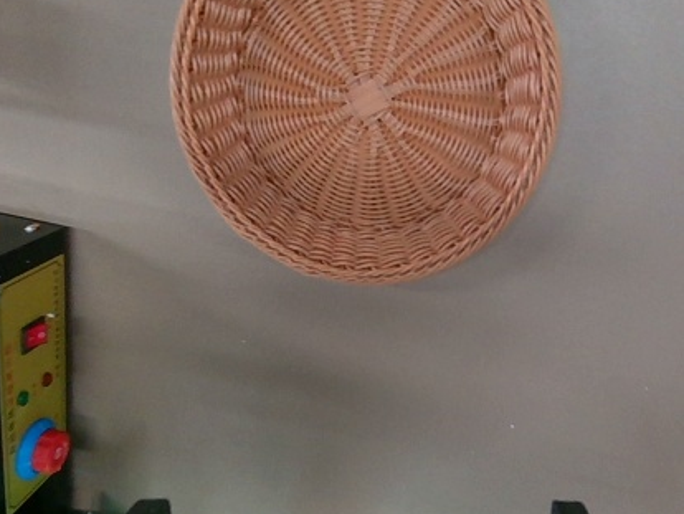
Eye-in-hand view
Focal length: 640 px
In this image, the depth of the spot at pixel (276,205) is roughly 55.7 centimetres.
Measured from the camera, the spot at pixel (71,273) is 64.2 centimetres away.
The camera is separated from the spot at pixel (655,263) by 53.8 centimetres.
The spot at pixel (71,273) lies at a distance from the spot at pixel (276,205) of about 22.7 centimetres.
In the real scene, the spot at pixel (655,263) and the spot at pixel (683,273) are separated by 2.7 centimetres, point to point.
The spot at pixel (453,103) appears at a camera distance of 52.0 centimetres.
The spot at pixel (683,273) is at a depth of 53.6 centimetres.
In camera coordinates, the spot at pixel (681,308) has a depth of 54.5 centimetres.
